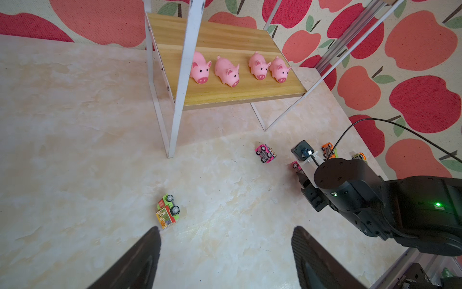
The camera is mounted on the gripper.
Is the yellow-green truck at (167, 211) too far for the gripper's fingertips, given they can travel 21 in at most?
Nope.
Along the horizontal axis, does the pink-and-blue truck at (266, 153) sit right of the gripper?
Yep.
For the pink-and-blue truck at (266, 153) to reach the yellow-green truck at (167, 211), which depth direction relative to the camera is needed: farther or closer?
closer
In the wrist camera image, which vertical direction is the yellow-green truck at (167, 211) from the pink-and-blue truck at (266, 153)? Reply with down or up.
down
